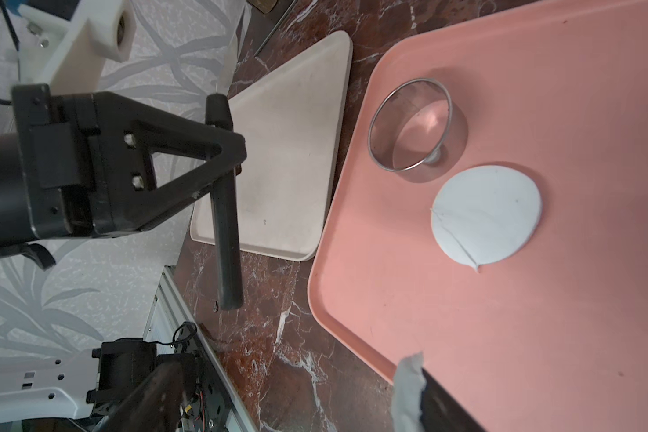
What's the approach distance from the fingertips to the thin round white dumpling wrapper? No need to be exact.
117 mm
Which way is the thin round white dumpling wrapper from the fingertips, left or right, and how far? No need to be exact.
right: 133 mm
